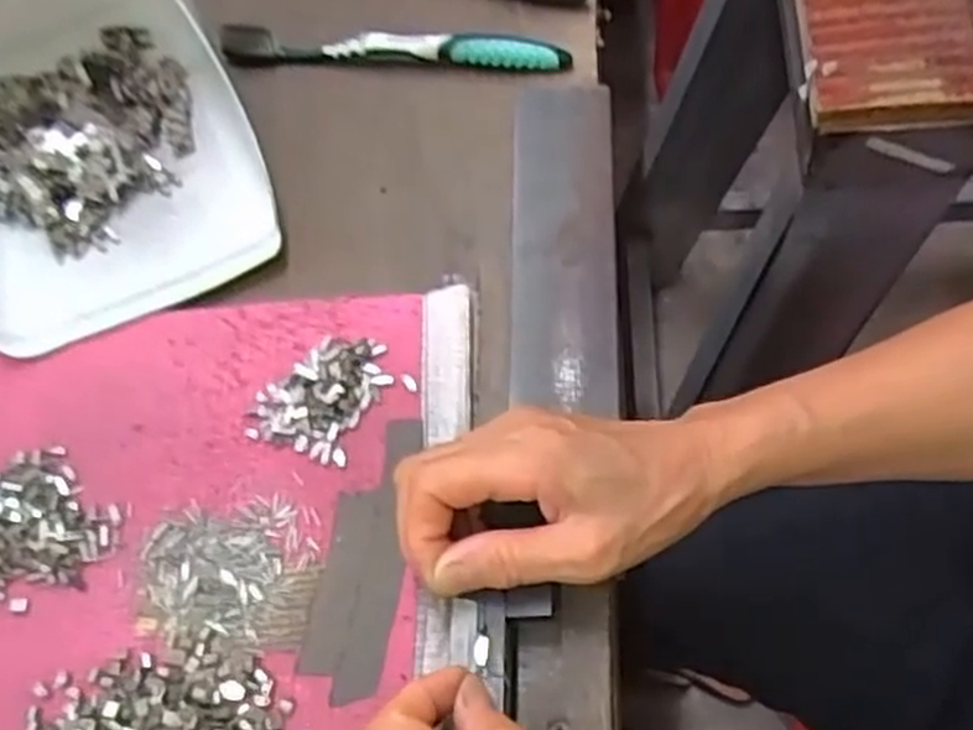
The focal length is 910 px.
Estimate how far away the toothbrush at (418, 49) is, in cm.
48.5
